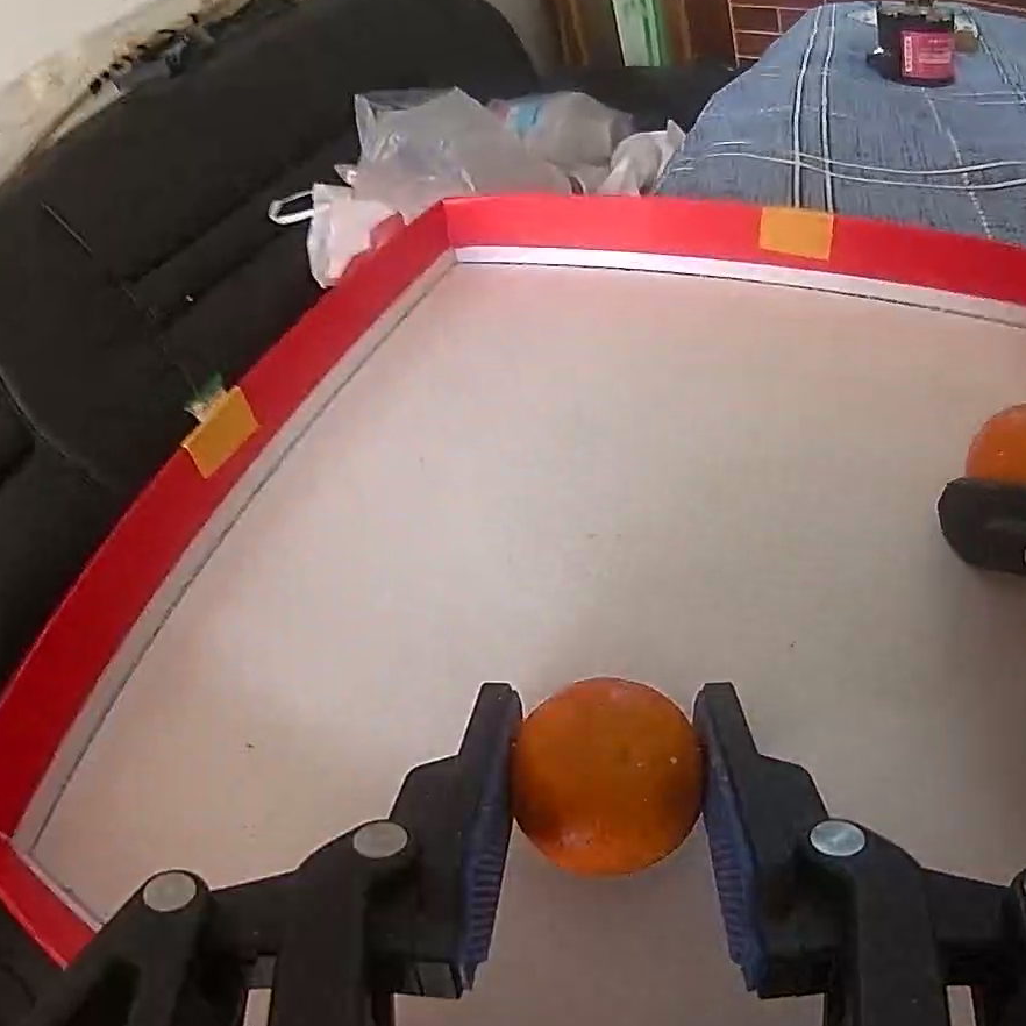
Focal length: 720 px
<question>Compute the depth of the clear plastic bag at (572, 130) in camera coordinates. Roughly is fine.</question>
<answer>896 millimetres, roughly.</answer>
